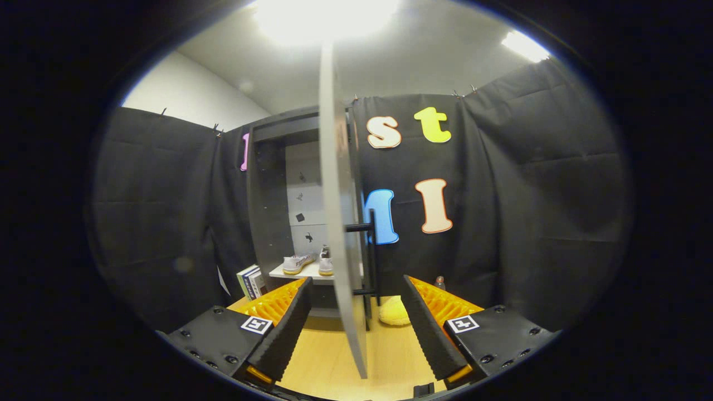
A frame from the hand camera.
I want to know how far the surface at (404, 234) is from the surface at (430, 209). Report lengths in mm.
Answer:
about 194 millimetres
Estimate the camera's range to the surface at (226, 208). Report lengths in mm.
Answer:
about 876 millimetres
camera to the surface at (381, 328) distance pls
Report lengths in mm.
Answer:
about 565 millimetres
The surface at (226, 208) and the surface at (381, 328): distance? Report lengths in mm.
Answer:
about 1079 millimetres
